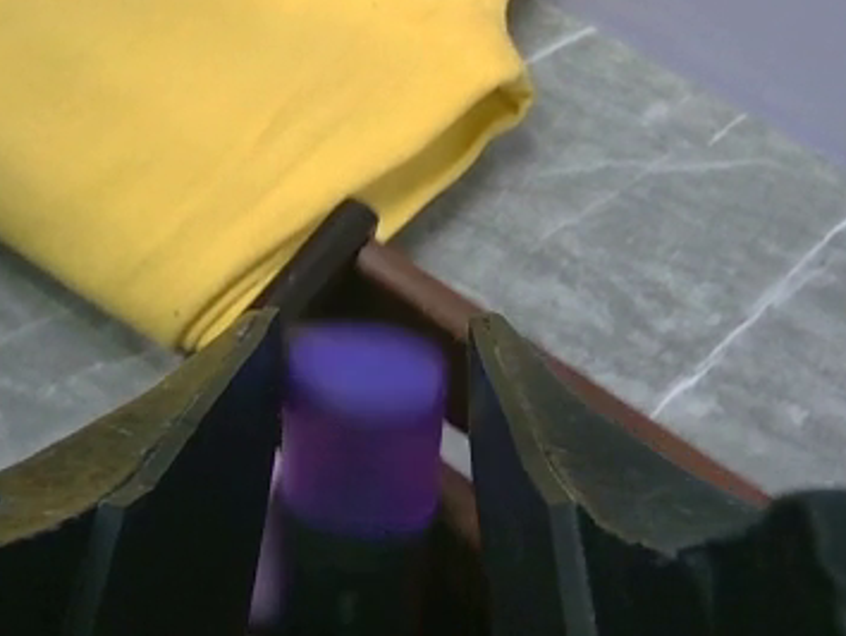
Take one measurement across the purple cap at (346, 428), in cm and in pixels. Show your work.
True span ≈ 2.3 cm
Opposite edges: (282, 424), (439, 436)
Span in pixels = √((439 − 282)² + (436 − 424)²) = 157 px
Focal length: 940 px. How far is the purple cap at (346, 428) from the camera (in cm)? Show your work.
Depth = focal length × true span ÷ span in pixels = 940 × 2.3 ÷ 157 = 13.8 cm
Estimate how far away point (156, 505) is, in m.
0.081
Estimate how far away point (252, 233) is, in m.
0.310
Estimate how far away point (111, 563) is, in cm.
6.9
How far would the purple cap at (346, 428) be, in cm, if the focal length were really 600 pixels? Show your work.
Depth = focal length × true span ÷ span in pixels = 600 × 2.3 ÷ 157 = 8.8 cm
